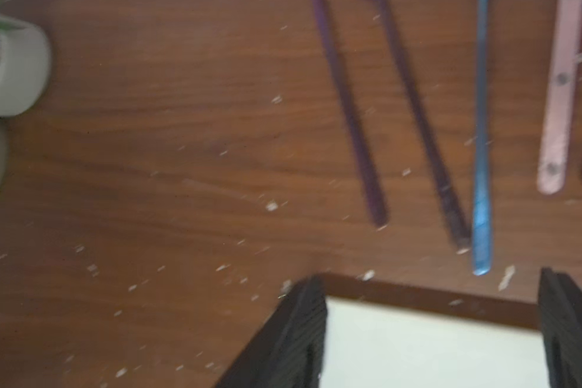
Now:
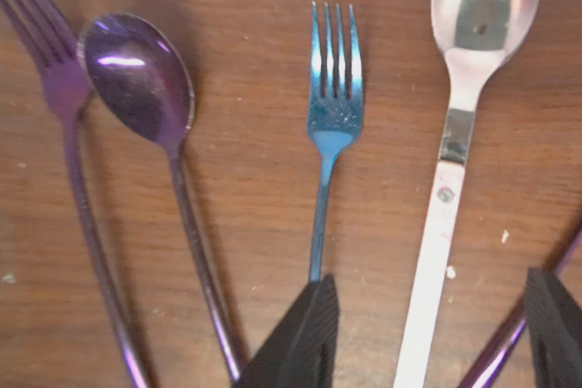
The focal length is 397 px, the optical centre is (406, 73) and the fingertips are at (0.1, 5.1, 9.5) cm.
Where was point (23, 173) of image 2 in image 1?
[284, 32]
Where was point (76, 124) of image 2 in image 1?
out of view
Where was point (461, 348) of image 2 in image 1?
out of view
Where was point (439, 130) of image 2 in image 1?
out of view
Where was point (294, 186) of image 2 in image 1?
[460, 13]
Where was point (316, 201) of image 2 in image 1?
[475, 18]
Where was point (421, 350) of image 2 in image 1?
[564, 109]
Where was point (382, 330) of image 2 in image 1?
[532, 106]
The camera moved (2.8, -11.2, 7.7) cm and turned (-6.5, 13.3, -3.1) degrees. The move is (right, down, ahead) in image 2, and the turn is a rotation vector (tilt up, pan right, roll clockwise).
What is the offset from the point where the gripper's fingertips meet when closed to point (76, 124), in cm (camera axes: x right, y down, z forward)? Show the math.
Same point in image 1: out of view, so can't triangulate
Depth ≈ 18.5 cm
Right of the camera ≈ -15.5 cm
Down from the camera ≈ 2.2 cm
Offset = (right, down, depth) − fingertips = (-15.5, 2.2, 18.5) − (0.1, 5.1, 9.5) = (-15.6, -2.9, 9.0) cm
Would the fingertips close on that exact spot? no
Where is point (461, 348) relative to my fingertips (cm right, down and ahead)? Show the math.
Same point in image 1: out of view, so can't triangulate
Depth ≈ 16.9 cm
Right of the camera ≈ 2.3 cm
Down from the camera ≈ 10.9 cm
Offset = (right, down, depth) − fingertips = (2.3, 10.9, 16.9) − (0.1, 5.1, 9.5) = (2.2, 5.8, 7.4) cm
Would the fingertips close on that exact spot? no
